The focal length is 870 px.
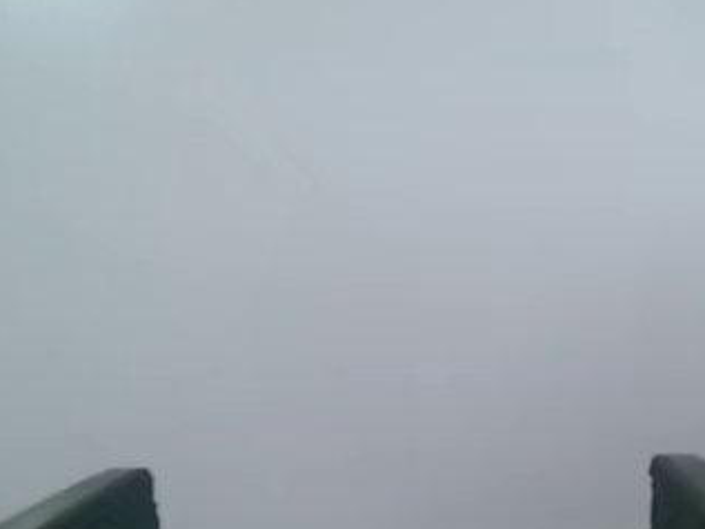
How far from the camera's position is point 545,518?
1.354 feet

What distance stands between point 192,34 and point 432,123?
0.118 m

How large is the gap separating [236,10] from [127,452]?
216mm

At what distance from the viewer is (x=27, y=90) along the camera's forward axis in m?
0.437

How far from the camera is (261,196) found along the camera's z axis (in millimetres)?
426

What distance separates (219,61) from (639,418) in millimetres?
263

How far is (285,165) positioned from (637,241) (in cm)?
17.1

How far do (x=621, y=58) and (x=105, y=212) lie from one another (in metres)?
0.254

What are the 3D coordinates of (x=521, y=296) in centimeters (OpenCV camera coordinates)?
(8.1, 1.6, 41.1)

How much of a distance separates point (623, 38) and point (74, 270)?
11.10 inches

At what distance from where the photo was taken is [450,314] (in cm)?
41.6

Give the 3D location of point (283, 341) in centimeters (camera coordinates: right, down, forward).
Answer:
(-3.2, 3.7, 42.7)

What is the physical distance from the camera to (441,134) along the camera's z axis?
0.413 meters

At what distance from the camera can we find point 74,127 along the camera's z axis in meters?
0.435

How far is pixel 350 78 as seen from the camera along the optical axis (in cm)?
41.6

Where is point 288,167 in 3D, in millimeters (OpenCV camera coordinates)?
(-29, -45, 423)

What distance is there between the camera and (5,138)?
1.442 feet

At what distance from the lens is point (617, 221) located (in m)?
0.404
